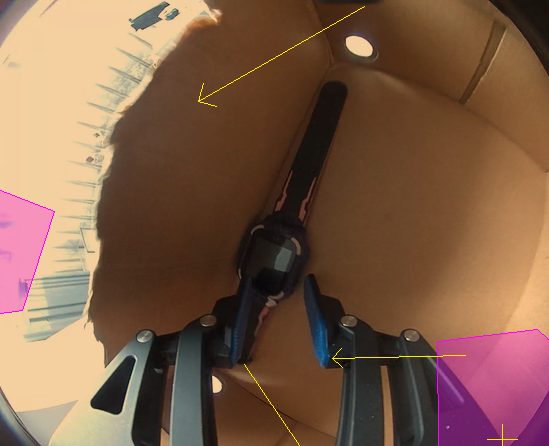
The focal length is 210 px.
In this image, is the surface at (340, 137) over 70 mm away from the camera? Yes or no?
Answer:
Yes
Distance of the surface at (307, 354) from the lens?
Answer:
~146 mm
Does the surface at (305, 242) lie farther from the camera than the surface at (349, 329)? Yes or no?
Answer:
Yes
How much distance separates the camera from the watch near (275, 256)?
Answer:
~146 mm
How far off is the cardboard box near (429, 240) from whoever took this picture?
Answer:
~116 mm
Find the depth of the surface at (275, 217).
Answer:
~152 mm
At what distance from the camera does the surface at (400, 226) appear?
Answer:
~127 mm
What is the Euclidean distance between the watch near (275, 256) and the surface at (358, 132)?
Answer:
~114 mm
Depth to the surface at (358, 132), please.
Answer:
~142 mm
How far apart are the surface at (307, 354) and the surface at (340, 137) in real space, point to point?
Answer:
~173 mm
